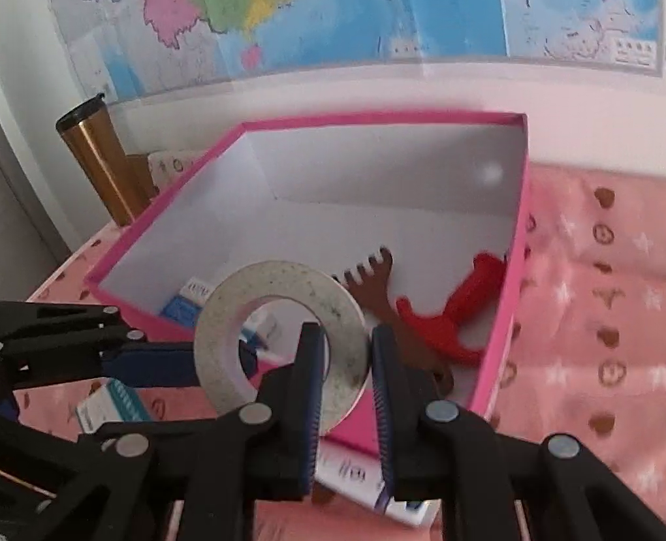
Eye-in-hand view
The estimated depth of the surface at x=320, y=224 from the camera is 41.8cm.
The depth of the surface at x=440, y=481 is 7.1cm.
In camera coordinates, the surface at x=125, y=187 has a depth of 53.9cm.
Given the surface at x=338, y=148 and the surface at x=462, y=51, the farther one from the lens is the surface at x=338, y=148.
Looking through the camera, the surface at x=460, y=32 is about 27.3cm away.
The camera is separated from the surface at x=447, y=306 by 27.7cm.
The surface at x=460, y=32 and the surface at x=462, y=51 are 1.7cm apart.
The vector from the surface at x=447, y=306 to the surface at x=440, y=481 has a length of 21.6cm.
